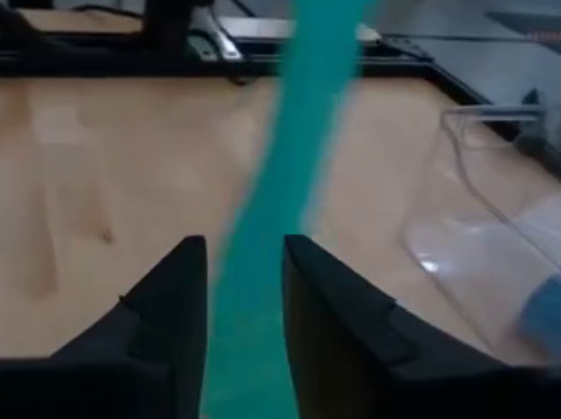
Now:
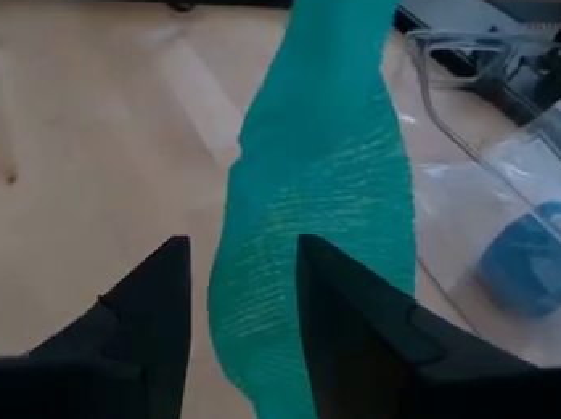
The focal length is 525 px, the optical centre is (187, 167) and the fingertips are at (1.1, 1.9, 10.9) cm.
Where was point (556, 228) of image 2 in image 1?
out of view
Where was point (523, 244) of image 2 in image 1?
[557, 300]
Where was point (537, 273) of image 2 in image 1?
out of view
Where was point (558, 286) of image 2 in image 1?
out of view
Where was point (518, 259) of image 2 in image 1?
[553, 313]
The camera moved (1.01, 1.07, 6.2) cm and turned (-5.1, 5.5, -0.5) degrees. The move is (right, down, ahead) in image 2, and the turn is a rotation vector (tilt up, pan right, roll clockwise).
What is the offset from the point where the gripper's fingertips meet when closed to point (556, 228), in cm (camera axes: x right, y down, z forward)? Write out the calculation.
Match in image 1: out of view, so can't triangulate
Depth ≈ 29.0 cm
Right of the camera ≈ 20.7 cm
Down from the camera ≈ 3.4 cm
Offset = (right, down, depth) − fingertips = (20.7, 3.4, 29.0) − (1.1, 1.9, 10.9) = (19.6, 1.5, 18.1) cm
If I closed now, would that point be between the fingertips? no
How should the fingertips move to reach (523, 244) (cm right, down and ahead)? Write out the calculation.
Match in image 1: (557, 300)
Lens distortion: small
Corrected for the turn = (557, 300) rotated by (5.1, -5.5, 0.5) degrees = (480, 248)
Parallax in x = 480 − 523 = -43 px
Pixels from centre = 480 − 187 = 293 px
Depth = (focal length × move right − pixels from centre × move ahead) ÷ parallax = (525 × 1.01 − 293 × 6.2) ÷ (-43) = (530.25 − 1816.6) ÷ (-43) = -1286.35 ÷ (-43) = 29.9 cm
Right of the camera ≈ 19.3 cm
Down from the camera ≈ 4.5 cm
Offset = (right, down, depth) − fingertips = (19.3, 4.5, 29.9) − (1.1, 1.9, 10.9) = (18.2, 2.6, 19.0) cm
If I closed now, would that point be between the fingertips? no
